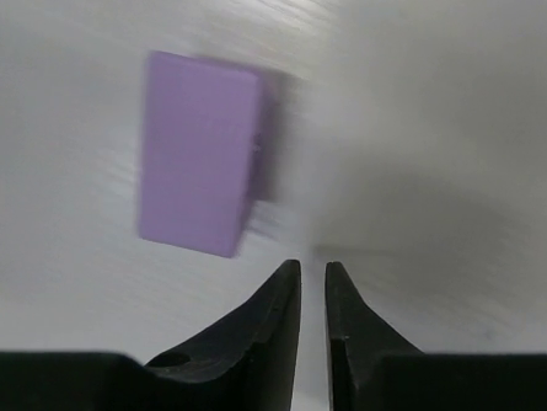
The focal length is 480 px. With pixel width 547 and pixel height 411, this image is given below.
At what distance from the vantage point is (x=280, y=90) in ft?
0.473

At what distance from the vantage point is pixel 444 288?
15.5cm

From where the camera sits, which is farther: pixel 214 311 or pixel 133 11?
pixel 214 311

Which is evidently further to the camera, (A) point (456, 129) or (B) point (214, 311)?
(B) point (214, 311)

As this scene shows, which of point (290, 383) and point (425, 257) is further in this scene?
point (425, 257)

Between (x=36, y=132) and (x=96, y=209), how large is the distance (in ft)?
0.101

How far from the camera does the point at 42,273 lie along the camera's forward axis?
0.606 ft

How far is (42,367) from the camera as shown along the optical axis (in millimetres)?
35

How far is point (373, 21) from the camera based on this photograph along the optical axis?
0.132 m

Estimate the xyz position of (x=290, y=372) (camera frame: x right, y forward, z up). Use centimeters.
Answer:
(0.5, 13.0, -4.5)

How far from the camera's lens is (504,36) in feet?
0.413

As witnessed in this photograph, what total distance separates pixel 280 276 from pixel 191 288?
5.7 centimetres

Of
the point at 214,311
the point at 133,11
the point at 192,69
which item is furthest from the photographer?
the point at 214,311

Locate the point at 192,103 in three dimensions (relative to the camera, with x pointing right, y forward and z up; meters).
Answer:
(-0.020, 0.128, 0.026)

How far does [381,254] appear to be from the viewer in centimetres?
15.5

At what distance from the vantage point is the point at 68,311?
7.42 inches

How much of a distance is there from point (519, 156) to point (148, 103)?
0.106 m

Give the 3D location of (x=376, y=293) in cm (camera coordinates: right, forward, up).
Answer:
(3.5, 16.1, -3.0)

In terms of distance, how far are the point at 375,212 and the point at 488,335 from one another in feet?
0.196

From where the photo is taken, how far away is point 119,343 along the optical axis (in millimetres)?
189

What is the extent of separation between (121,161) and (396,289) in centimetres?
10.0

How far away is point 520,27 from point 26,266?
0.182 meters

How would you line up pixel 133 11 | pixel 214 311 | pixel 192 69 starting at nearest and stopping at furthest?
pixel 192 69, pixel 133 11, pixel 214 311
